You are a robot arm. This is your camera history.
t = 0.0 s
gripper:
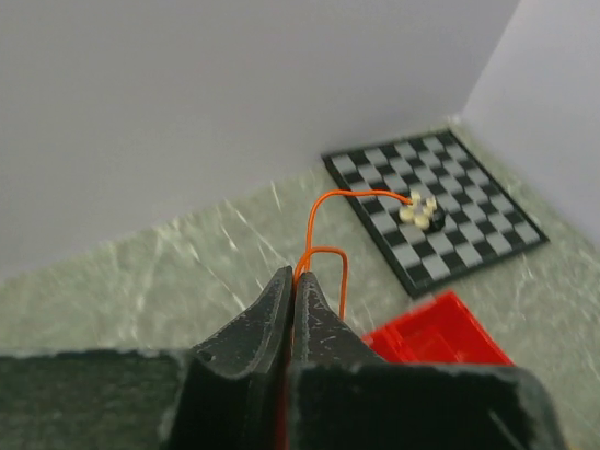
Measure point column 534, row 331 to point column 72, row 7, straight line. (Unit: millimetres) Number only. 735
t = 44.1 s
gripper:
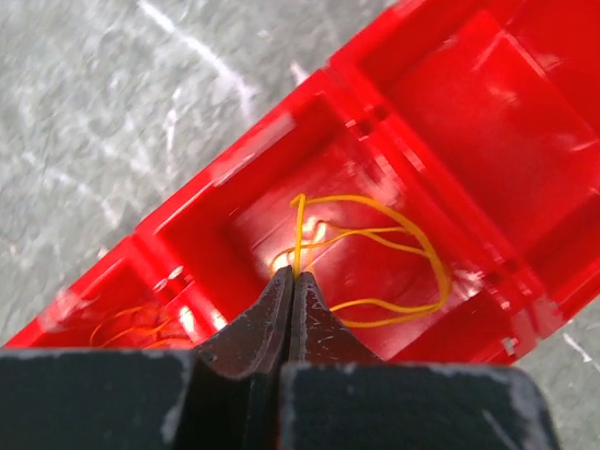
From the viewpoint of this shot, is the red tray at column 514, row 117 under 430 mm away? Yes
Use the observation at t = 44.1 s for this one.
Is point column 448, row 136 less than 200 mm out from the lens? No
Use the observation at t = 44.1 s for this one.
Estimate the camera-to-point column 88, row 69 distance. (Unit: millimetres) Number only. 295
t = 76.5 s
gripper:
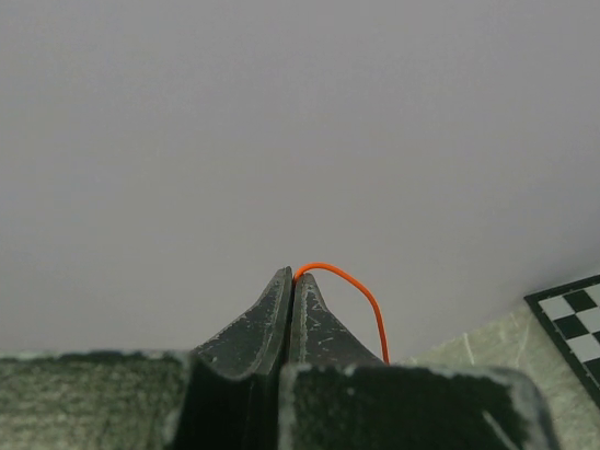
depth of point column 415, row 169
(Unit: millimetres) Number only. 456
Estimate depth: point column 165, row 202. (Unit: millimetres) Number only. 404
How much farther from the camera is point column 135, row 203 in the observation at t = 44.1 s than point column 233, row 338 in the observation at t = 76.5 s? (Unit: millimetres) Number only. 204
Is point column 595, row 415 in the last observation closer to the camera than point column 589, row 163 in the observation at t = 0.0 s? Yes
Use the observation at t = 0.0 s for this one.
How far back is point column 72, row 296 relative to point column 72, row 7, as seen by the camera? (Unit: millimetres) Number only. 176
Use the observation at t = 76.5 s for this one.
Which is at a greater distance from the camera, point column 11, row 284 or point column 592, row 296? point column 592, row 296
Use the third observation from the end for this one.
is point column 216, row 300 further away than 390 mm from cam Yes
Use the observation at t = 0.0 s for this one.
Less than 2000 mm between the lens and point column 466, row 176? Yes
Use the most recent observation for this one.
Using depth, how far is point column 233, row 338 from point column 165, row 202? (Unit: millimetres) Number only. 339
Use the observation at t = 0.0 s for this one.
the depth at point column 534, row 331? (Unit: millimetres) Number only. 655
